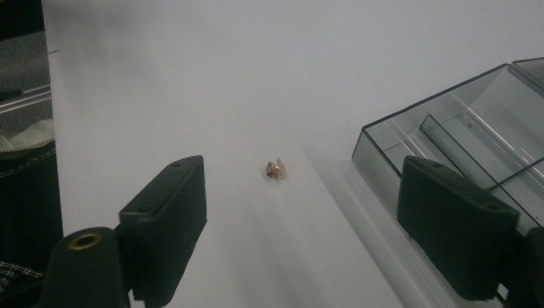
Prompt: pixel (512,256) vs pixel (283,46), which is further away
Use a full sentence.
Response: Looking at pixel (512,256) and pixel (283,46), the one further back is pixel (283,46).

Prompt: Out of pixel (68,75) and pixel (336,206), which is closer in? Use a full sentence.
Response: Between pixel (68,75) and pixel (336,206), the one more in the foreground is pixel (336,206).

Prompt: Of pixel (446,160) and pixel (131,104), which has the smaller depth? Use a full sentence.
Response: Between pixel (131,104) and pixel (446,160), the nearer to the camera turns out to be pixel (446,160).

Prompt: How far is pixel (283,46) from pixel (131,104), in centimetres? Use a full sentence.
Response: Pixel (131,104) lies at a distance from pixel (283,46) of about 14.4 cm.

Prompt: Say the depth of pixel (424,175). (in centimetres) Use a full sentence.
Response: The range from the camera to pixel (424,175) is 8.4 cm.

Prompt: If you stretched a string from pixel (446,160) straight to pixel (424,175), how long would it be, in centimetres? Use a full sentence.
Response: The straight-line distance between pixel (446,160) and pixel (424,175) is 14.3 cm.

